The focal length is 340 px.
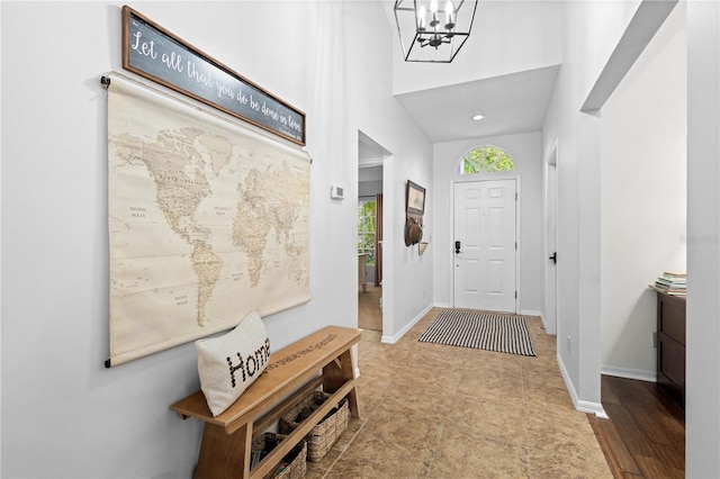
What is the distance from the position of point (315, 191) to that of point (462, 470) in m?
1.77

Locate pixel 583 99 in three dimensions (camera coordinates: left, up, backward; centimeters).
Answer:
(-144, 90, -219)

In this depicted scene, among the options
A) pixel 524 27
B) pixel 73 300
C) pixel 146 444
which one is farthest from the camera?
pixel 524 27

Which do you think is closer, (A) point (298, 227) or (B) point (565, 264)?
(A) point (298, 227)

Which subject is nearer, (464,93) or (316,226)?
(316,226)

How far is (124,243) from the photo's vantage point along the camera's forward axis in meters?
1.10

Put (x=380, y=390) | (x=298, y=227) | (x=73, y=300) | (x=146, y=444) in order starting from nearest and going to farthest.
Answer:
(x=73, y=300) → (x=146, y=444) → (x=298, y=227) → (x=380, y=390)

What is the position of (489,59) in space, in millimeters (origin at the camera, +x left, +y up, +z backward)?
(-1250, 1737, -3279)

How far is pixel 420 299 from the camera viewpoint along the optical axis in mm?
4727

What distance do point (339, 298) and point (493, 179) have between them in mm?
3650

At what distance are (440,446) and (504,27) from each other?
3556 millimetres

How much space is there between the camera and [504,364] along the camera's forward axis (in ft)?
10.1

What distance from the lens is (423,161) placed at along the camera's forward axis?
4.95 metres

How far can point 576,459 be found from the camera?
1.79 m

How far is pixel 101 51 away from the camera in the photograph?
3.51ft

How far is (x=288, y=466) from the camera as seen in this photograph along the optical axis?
1555 mm

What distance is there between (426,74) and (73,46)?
314 centimetres

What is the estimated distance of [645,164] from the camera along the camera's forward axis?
269cm

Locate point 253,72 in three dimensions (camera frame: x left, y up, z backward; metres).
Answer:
(0.53, 0.84, -1.71)

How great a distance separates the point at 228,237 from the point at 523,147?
15.7ft

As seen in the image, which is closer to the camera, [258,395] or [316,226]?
[258,395]

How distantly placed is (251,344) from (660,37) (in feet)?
10.7

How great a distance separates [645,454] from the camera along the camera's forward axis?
1813mm
